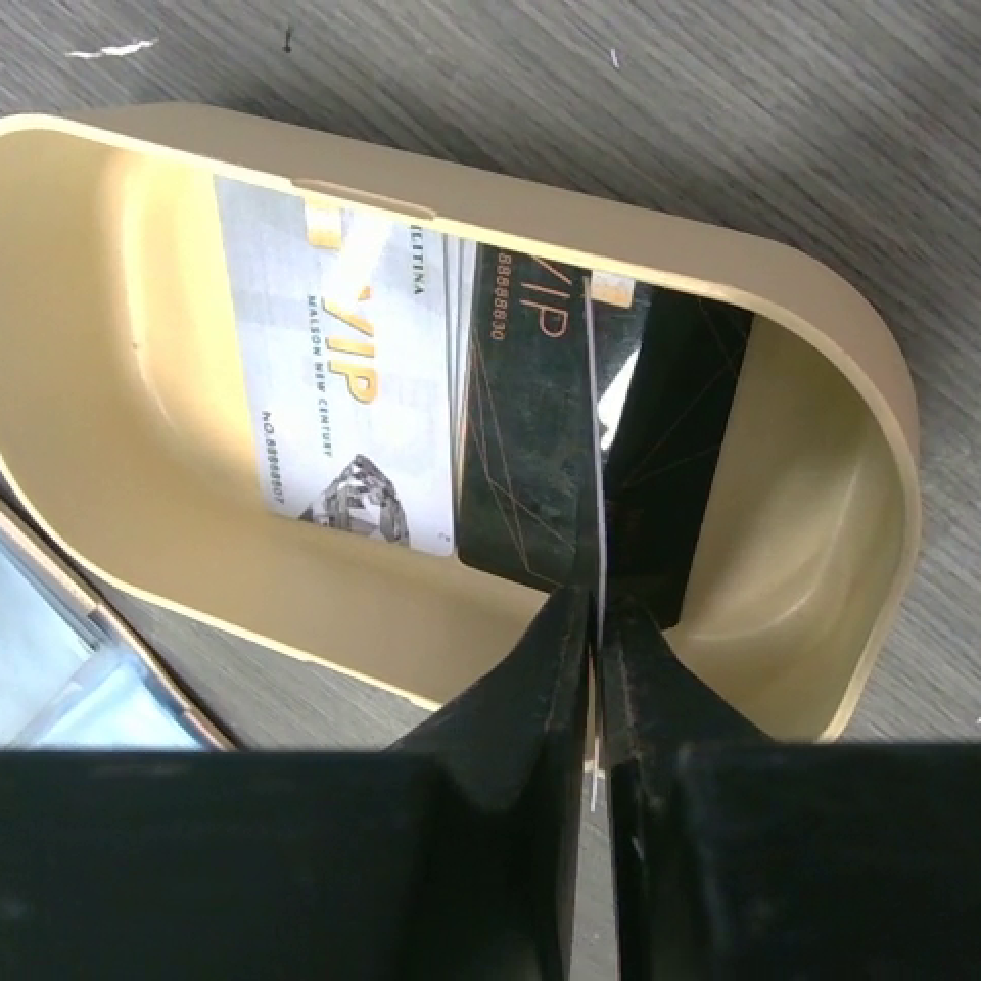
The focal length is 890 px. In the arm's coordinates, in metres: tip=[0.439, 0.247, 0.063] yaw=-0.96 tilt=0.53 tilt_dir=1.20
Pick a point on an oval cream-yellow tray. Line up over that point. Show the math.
Oval cream-yellow tray: at (80, 234)
Spot straight below the gripper: (647, 519)
Error right in the image ≈ -0.130 m
Error up in the image ≈ 0.051 m
Image right, in the arm's axes = (cos(yaw), sin(yaw)) = (cos(-0.96), sin(-0.96)) = (0.574, -0.819)
Image up, in the arm's axes = (-sin(yaw), cos(yaw)) = (0.819, 0.574)
Move = error right * image right + error up * image up = -0.130 * (0.574, -0.819) + 0.051 * (0.819, 0.574) = (-0.033, 0.136) m
New position = tip + move = (0.439, 0.247) + (-0.033, 0.136) = (0.406, 0.383) m
Length of the move = sqrt((-0.033)^2 + 0.136^2) = 0.140 m
Lined up before moving (within 0.02 m)? 0.140 >= 0.02, so no
